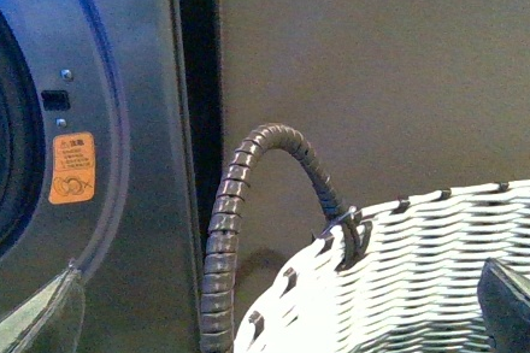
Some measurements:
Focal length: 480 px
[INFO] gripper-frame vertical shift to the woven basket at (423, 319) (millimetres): down by 207
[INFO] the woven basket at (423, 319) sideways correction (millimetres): right by 135
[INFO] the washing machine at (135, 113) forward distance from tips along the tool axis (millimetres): 236
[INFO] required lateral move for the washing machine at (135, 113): left
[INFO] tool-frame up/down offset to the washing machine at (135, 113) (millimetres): down by 67
